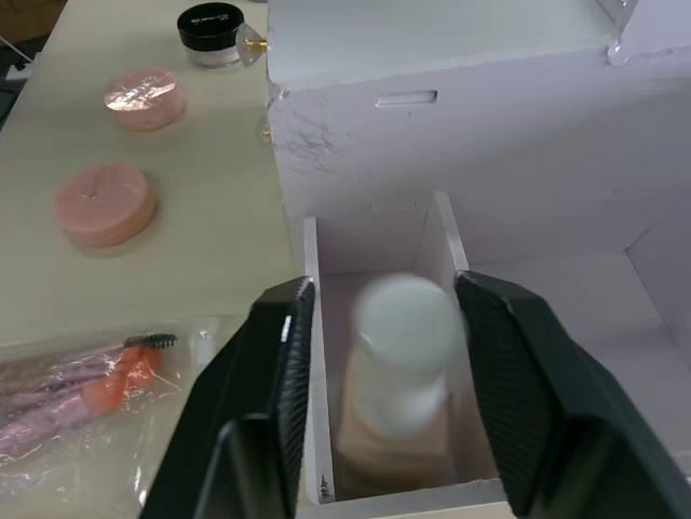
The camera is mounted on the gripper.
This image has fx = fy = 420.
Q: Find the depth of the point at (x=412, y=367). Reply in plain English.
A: Estimated at 8.5cm.
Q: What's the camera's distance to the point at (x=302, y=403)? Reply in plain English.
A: Close to 7.4cm.
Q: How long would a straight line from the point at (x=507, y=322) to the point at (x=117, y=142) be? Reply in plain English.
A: approx 30.4cm
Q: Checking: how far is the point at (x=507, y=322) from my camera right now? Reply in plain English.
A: 7.2cm, roughly.
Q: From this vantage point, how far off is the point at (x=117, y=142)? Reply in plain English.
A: It's 29.3cm away.
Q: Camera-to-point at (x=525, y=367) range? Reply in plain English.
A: The camera is 6.4cm from the point at (x=525, y=367).
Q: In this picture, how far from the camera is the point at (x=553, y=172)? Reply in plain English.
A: The camera is 16.9cm from the point at (x=553, y=172).
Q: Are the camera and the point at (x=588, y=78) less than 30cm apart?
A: Yes
